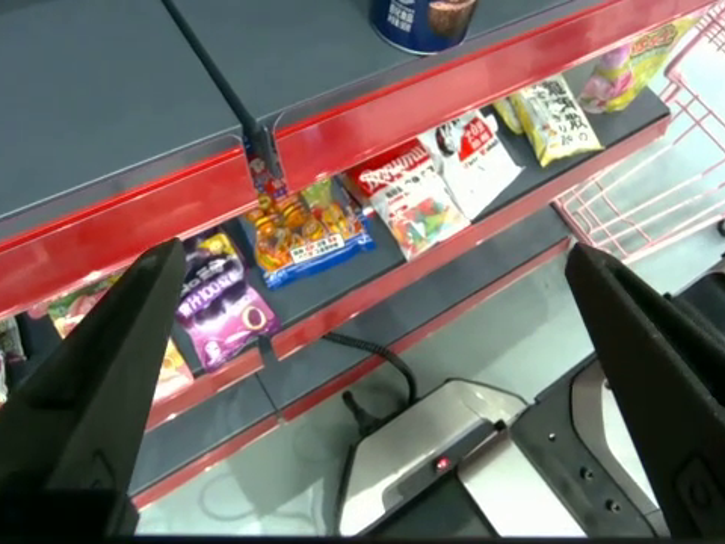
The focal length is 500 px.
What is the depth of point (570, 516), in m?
0.322
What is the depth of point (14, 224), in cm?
23.3
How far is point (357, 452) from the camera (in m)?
0.913
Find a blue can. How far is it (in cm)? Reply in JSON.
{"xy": [422, 24], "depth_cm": 29.2}
